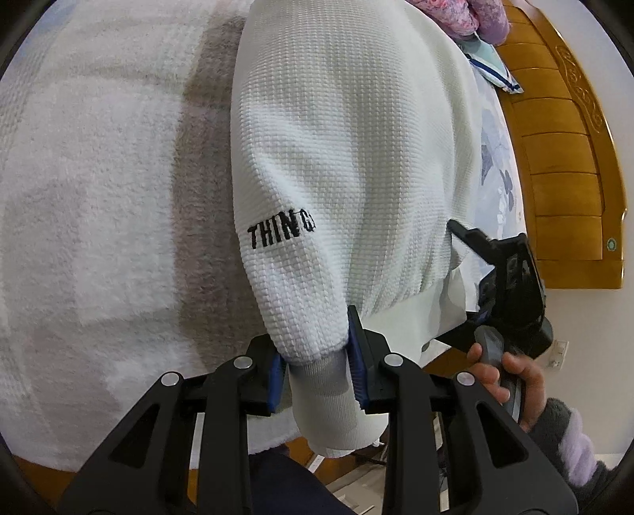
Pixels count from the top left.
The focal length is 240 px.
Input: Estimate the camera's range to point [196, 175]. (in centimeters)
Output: 12.8 cm
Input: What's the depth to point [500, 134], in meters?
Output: 0.635 m
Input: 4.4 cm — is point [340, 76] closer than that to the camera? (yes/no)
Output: No
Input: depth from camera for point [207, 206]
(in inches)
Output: 5.2 in
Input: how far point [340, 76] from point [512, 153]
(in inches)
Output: 41.6 in
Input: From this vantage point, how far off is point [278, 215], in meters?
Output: 0.093 m
